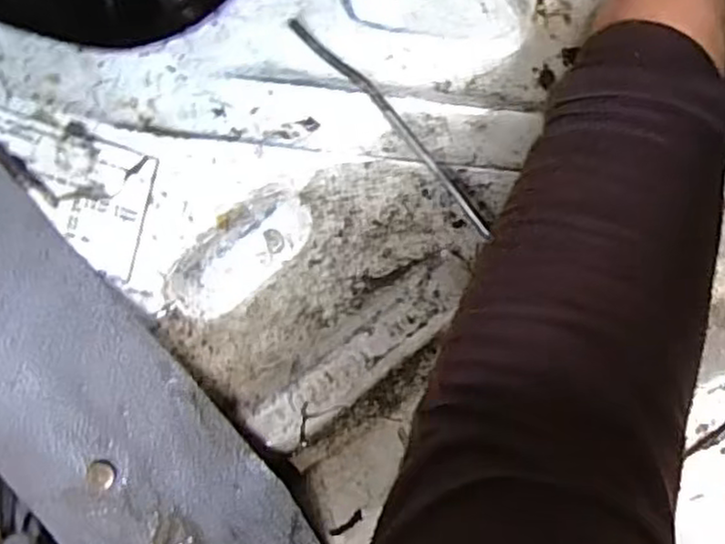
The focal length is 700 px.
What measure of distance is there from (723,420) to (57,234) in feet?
1.172

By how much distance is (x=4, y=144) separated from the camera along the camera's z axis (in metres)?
0.374

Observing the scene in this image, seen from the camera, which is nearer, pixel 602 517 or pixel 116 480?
pixel 602 517

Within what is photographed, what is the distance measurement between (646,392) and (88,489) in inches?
11.84

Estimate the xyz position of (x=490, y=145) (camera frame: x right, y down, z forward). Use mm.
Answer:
(69, -67, 380)

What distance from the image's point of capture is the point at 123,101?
0.369 metres

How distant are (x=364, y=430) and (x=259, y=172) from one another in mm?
153

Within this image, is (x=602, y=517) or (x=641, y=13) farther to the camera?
(x=641, y=13)

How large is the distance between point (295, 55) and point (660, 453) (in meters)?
0.256

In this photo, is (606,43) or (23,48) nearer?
(606,43)

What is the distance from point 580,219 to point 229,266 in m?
0.191

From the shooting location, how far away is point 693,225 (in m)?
0.304

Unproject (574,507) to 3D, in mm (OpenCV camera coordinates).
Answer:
(68, 76, 221)

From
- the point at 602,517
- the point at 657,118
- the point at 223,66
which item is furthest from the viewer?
the point at 223,66

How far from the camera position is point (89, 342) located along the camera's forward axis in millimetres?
382

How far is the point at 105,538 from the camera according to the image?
15.38 inches

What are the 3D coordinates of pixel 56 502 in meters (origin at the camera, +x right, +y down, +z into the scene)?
(-0.172, 0.130, 0.394)

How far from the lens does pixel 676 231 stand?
294 mm

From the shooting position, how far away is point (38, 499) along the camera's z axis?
397mm

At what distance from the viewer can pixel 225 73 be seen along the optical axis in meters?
0.368

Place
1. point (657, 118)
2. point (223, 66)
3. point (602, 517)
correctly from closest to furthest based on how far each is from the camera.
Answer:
point (602, 517) < point (657, 118) < point (223, 66)

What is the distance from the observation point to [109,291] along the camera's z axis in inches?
15.01

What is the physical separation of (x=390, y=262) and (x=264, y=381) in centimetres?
9.7
